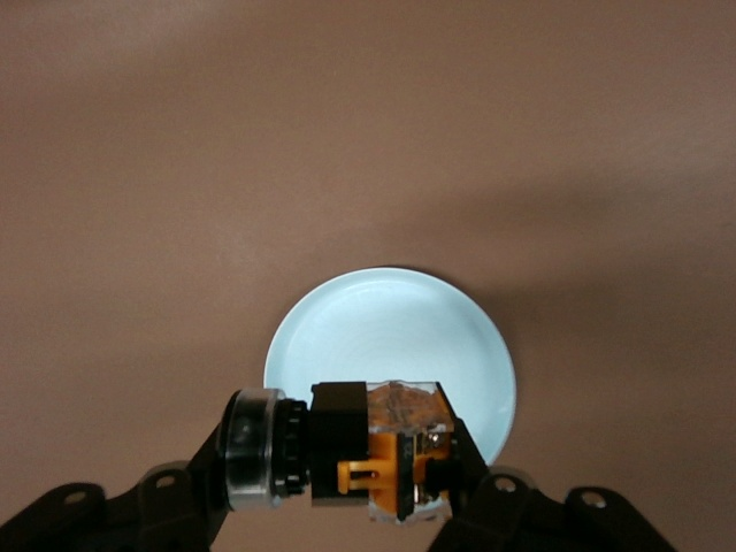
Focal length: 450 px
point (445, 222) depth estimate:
33 cm
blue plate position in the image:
(391, 328)
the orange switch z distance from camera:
12 cm
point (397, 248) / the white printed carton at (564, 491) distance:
white printed carton not visible
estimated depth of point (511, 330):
33 cm
